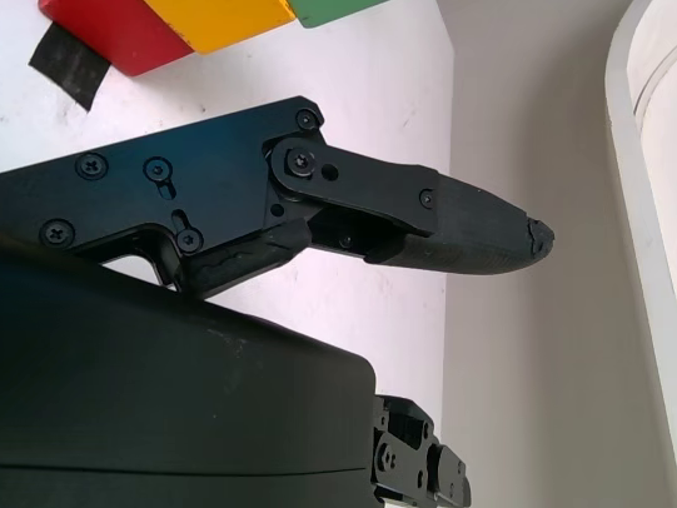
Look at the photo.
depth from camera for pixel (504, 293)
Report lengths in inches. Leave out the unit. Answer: 28.4
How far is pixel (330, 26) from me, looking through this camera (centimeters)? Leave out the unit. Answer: 43.6
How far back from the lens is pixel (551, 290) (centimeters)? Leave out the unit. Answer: 70.4
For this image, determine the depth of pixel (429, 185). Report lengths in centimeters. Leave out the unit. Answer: 9.4
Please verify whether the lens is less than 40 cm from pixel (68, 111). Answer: yes
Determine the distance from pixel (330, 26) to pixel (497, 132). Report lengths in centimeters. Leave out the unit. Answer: 48.7
